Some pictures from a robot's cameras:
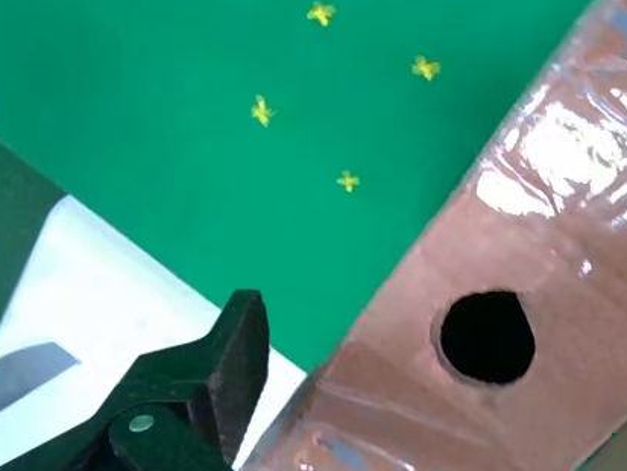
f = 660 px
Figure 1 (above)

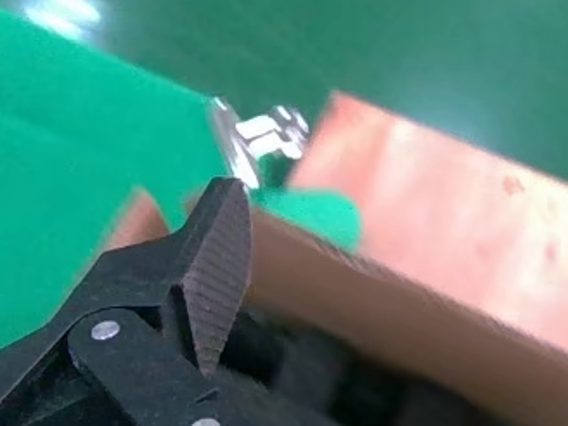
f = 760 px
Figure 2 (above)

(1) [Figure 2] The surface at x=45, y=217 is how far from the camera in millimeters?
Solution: 562 mm
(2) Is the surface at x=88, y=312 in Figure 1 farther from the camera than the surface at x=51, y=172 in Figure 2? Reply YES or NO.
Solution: NO
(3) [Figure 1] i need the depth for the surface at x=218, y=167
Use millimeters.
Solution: 392 mm
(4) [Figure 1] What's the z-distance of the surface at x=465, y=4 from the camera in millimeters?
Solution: 309 mm
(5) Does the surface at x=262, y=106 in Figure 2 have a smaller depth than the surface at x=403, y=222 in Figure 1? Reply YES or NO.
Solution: NO
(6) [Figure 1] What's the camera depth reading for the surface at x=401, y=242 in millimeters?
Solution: 361 mm
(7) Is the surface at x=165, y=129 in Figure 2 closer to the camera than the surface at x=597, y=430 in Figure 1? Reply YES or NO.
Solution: NO
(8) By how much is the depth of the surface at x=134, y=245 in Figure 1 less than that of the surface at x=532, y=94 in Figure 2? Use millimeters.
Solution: 126 mm
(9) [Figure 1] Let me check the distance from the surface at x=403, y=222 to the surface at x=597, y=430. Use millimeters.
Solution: 251 mm
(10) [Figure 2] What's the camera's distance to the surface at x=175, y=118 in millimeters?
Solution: 576 mm
